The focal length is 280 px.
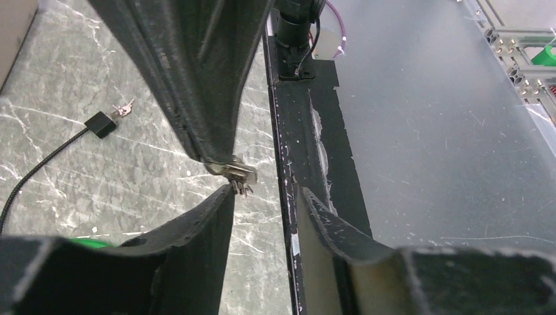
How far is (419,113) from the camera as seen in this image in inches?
20.51

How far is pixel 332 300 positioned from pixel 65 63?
24.15 inches

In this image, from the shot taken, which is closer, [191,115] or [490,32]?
[191,115]

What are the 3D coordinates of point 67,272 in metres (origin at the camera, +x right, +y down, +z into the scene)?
(-0.027, 0.014, 0.035)

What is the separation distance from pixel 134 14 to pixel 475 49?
752 millimetres

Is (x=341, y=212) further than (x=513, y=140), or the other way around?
(x=513, y=140)

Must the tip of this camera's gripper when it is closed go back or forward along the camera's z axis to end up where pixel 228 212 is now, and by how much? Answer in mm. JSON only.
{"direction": "back", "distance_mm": 19}

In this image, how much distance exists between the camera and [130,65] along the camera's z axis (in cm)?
50.7

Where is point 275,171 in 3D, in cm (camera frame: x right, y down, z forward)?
(-0.2, 1.9, 44.2)

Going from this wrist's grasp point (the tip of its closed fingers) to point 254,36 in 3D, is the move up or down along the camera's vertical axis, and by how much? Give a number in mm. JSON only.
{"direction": "up", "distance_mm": 66}

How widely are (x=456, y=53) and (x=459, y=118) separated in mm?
181

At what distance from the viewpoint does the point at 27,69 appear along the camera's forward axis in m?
0.480

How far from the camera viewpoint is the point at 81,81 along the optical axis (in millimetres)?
480

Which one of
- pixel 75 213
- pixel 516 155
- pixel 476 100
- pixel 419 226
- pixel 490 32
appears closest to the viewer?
pixel 75 213

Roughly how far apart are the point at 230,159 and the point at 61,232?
38.6 centimetres

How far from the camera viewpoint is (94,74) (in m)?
0.490

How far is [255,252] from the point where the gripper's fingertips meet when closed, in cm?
26.2

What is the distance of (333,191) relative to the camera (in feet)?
1.417

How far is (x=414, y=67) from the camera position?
57.3cm

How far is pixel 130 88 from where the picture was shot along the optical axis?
484 millimetres

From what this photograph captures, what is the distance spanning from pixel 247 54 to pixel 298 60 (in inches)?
17.61

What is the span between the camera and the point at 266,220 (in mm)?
407

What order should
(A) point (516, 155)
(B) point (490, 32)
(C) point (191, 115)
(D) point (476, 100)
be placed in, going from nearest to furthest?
(C) point (191, 115) → (A) point (516, 155) → (D) point (476, 100) → (B) point (490, 32)

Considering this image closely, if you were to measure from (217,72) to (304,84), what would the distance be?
0.438 m

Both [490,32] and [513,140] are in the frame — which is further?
[490,32]

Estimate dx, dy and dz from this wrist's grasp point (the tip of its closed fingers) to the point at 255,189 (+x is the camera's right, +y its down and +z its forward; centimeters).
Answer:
(-2.7, 2.8, 27.6)

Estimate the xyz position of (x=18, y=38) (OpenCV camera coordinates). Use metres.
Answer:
(-0.449, -0.209, 0.486)
